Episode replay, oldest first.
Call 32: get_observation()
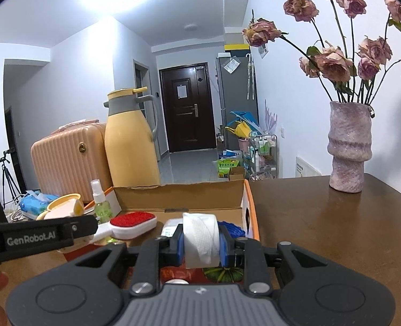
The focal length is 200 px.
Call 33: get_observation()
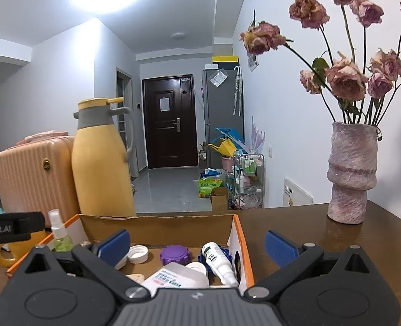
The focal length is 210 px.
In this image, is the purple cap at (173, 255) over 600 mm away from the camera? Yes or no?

No.

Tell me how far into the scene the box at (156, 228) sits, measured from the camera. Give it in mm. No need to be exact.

371

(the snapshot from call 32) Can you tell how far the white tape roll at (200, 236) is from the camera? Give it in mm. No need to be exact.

128

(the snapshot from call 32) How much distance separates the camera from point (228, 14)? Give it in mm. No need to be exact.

2559

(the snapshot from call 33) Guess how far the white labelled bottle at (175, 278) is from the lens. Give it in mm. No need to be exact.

210

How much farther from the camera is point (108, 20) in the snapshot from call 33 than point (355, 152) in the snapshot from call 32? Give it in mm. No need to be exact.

2010

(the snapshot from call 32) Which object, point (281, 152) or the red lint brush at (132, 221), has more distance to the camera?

point (281, 152)

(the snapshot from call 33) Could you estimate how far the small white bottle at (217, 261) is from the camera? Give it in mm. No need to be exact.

265

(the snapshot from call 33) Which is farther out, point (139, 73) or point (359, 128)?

point (139, 73)

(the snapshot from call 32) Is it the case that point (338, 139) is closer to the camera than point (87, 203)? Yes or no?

Yes.

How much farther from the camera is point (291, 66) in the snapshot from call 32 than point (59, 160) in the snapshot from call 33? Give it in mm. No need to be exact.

876

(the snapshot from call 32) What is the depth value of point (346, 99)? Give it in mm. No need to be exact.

393

